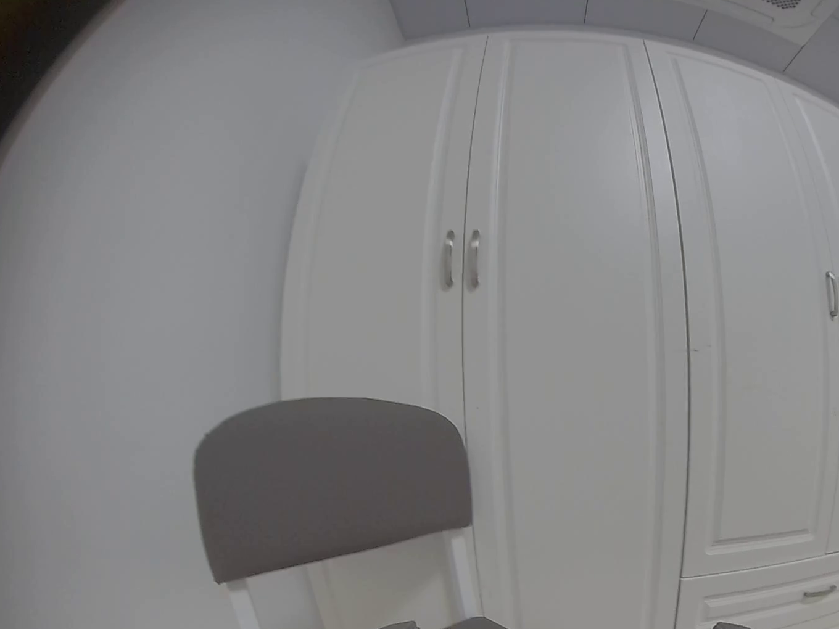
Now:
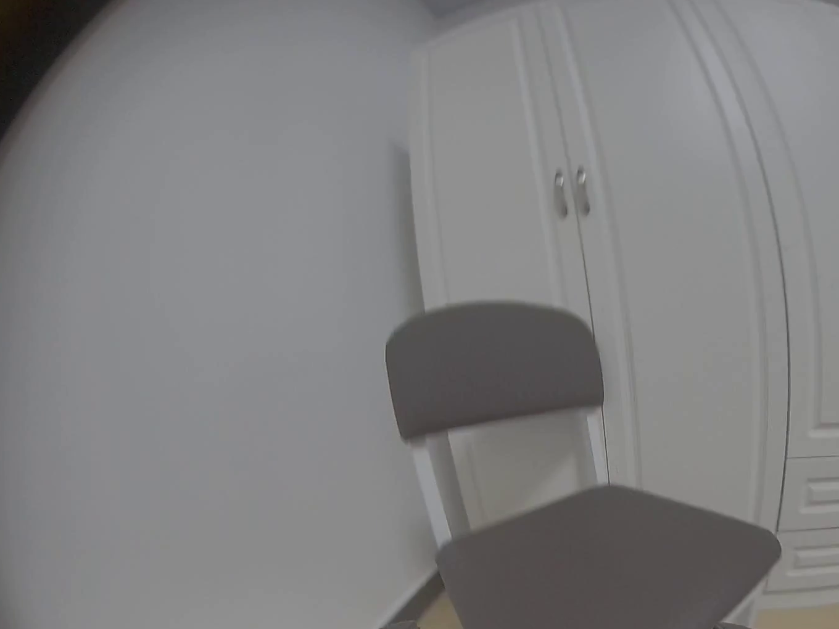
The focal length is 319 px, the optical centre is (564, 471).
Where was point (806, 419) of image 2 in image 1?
[704, 537]
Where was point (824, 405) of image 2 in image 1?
[724, 521]
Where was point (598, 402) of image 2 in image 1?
[465, 523]
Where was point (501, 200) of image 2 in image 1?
[382, 260]
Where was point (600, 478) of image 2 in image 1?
[469, 610]
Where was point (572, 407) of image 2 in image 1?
[433, 532]
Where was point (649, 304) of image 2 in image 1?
[534, 407]
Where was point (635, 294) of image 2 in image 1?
[519, 394]
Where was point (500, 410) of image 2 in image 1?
[333, 544]
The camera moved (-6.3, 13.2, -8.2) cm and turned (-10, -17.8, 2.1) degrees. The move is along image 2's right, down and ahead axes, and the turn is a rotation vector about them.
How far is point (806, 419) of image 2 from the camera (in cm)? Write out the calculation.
Match in image 1: (704, 537)
Lens distortion: too large to triangulate
Estimated depth ~ 57.5 cm
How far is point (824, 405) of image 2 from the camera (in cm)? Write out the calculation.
Match in image 1: (724, 521)
Lens distortion: too large to triangulate
Estimated depth ~ 55.5 cm
